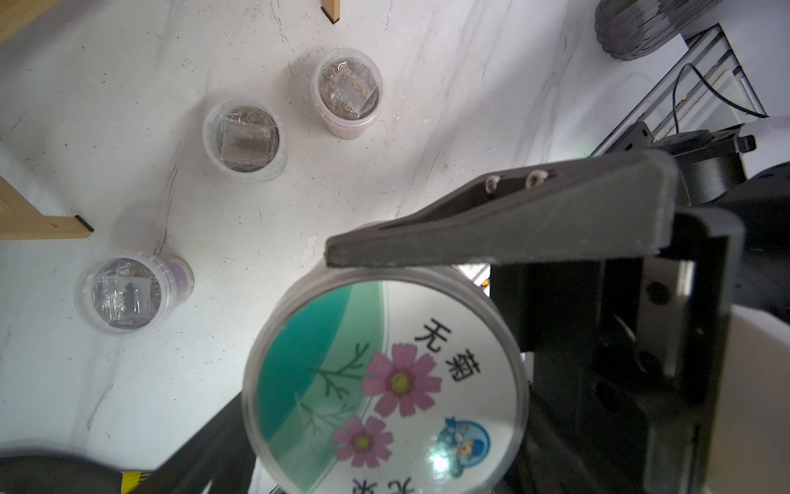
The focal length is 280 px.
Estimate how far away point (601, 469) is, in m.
0.06
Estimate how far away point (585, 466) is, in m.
0.06
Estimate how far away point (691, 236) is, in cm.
6.9
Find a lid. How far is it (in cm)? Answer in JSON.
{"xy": [385, 383], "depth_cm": 7.2}
